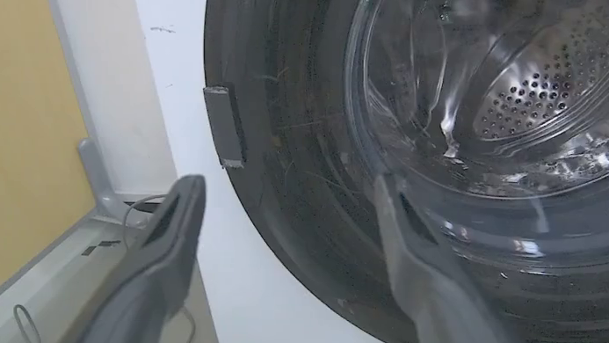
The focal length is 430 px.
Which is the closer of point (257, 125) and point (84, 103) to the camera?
point (257, 125)

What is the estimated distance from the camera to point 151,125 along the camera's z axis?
101.4cm

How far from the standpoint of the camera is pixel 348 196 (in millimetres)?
350

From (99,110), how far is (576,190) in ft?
3.27

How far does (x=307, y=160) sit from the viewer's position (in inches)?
13.13

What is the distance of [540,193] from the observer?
36.4 centimetres

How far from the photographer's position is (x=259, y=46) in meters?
0.29

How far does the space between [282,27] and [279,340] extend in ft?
1.07

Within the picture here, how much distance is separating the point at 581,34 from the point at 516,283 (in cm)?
19.7

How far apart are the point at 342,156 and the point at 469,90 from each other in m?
0.12

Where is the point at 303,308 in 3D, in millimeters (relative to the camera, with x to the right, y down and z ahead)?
(-2, 136, 428)

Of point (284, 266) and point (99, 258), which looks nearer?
point (284, 266)

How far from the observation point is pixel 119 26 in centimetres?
91.6

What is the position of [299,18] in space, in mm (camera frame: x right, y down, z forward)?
(-4, -101, 282)

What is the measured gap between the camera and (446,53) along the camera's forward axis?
1.089 feet

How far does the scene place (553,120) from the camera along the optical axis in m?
0.34

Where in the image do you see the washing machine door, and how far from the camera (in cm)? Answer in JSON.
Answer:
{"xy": [302, 225], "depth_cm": 35.0}

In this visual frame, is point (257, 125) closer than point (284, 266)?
Yes
